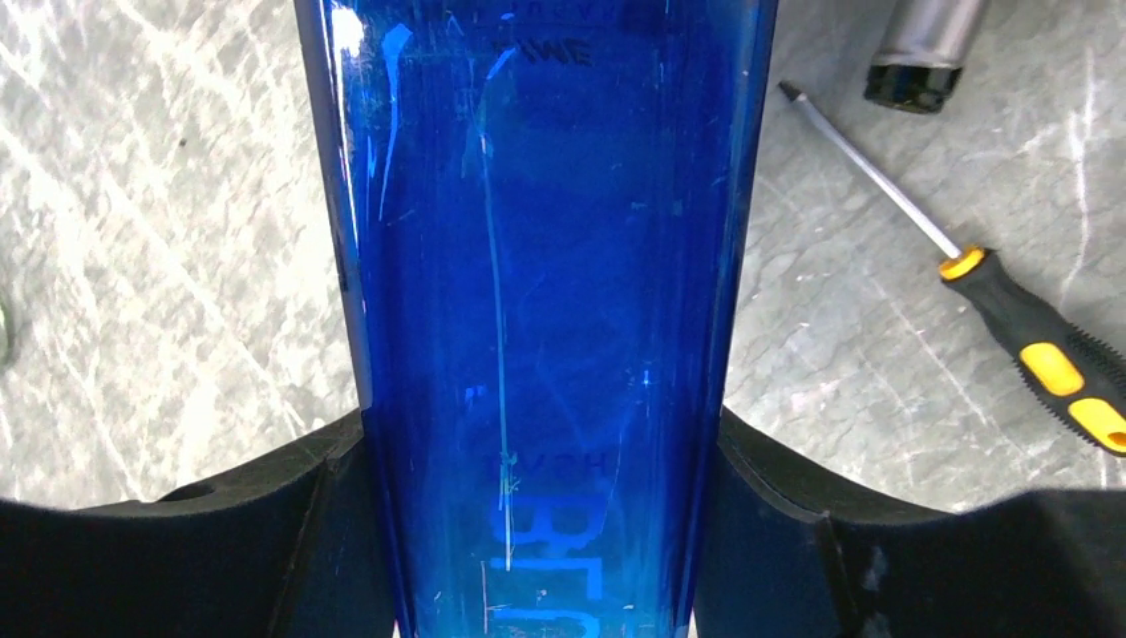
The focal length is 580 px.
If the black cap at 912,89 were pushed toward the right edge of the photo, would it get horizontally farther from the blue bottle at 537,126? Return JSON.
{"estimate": "yes"}
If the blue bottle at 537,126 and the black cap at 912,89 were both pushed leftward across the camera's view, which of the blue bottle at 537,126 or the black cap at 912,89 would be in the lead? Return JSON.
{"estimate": "the blue bottle"}
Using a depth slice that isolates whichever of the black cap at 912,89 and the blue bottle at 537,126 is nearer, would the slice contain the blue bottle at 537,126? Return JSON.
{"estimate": "yes"}
